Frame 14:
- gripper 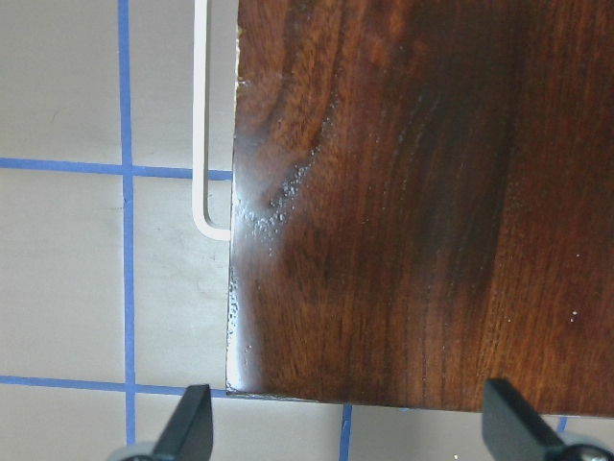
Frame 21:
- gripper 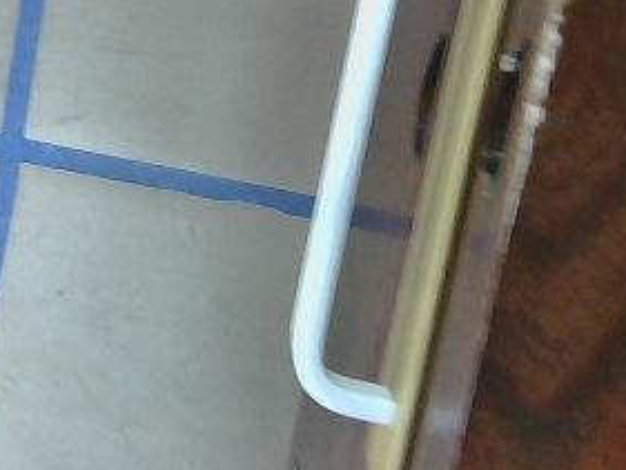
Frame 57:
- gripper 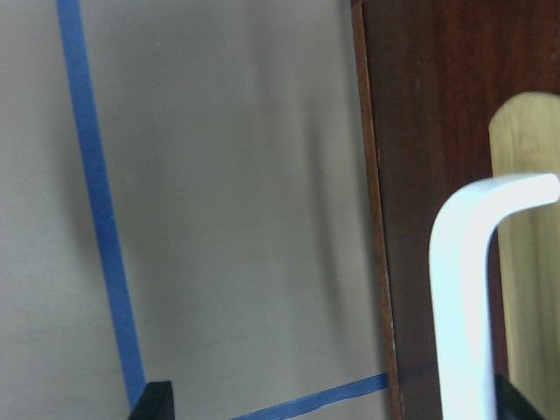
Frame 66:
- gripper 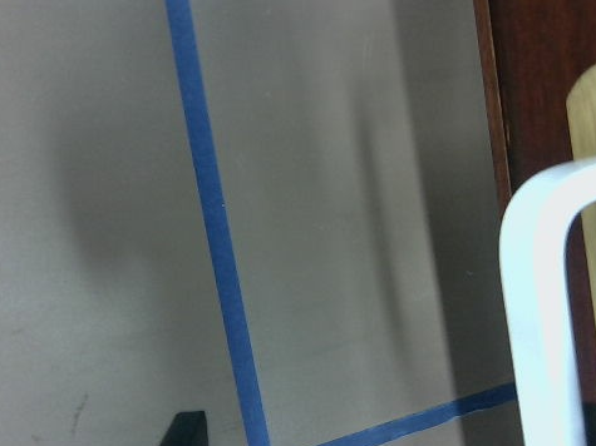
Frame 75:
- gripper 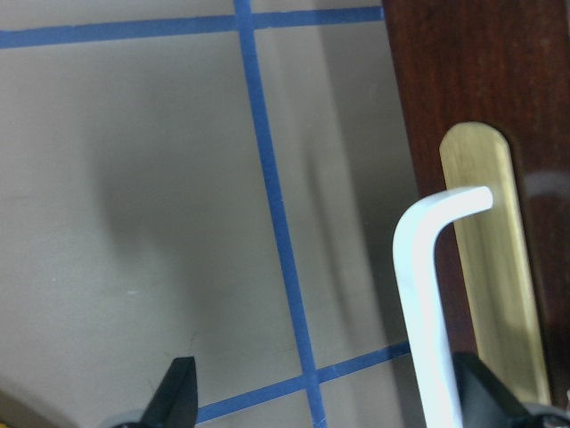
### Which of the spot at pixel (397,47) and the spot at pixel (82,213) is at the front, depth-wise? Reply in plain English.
It looks like the spot at pixel (397,47) is nearer.

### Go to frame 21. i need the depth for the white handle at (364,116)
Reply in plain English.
Maybe 0.297 m.

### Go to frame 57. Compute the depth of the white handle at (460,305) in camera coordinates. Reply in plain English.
0.134 m, roughly.

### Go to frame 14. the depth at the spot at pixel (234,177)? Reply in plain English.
About 0.238 m.

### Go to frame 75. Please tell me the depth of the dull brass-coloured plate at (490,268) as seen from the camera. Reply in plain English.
Somewhere near 0.148 m.

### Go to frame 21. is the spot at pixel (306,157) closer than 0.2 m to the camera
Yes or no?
No

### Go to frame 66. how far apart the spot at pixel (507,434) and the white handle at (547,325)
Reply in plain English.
My estimate is 0.210 m.

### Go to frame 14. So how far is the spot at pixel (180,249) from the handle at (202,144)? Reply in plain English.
Best guess: 0.181 m.

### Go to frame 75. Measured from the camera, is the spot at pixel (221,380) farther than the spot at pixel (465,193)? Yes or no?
Yes

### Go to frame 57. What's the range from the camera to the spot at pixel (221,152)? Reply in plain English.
I'd say 0.260 m.

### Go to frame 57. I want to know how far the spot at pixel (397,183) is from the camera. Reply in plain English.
I'd say 0.256 m.

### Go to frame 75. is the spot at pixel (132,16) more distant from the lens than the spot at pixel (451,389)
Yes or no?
Yes

